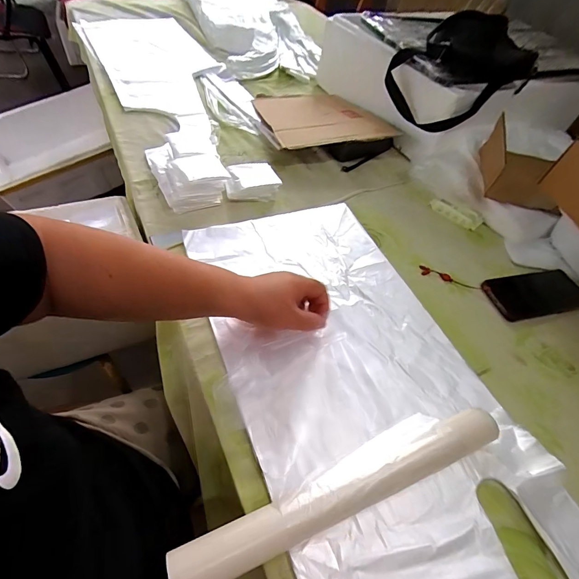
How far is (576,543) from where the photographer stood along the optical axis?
1.130 feet

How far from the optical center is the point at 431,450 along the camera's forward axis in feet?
1.158

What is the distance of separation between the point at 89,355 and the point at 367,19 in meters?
0.959

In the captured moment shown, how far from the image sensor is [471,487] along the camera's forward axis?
370mm

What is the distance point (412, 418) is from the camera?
389 millimetres

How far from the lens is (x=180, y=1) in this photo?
50.51 inches

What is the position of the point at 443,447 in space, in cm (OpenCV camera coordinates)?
(16.0, 16.7, 35.8)

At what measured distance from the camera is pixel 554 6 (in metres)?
1.559

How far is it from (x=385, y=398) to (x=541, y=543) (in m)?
0.196

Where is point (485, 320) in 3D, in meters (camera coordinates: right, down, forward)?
(0.292, 0.049, 0.531)

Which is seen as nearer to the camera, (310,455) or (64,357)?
(310,455)

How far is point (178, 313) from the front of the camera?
1.296ft

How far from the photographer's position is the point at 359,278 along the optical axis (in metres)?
0.544

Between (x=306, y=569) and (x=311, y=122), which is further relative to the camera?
(x=311, y=122)

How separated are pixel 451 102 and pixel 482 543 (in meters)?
0.690

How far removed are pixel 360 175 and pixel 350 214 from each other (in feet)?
0.409

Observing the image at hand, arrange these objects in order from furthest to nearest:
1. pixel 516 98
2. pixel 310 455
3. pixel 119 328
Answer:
1. pixel 516 98
2. pixel 119 328
3. pixel 310 455

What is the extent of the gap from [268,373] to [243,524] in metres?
0.153

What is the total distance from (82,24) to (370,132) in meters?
1.069

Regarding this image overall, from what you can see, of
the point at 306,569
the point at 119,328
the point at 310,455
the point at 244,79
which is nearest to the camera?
the point at 306,569

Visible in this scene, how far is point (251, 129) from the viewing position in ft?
2.639

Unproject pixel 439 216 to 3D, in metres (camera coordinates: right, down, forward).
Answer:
(0.283, -0.136, 0.677)

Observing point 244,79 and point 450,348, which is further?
point 244,79
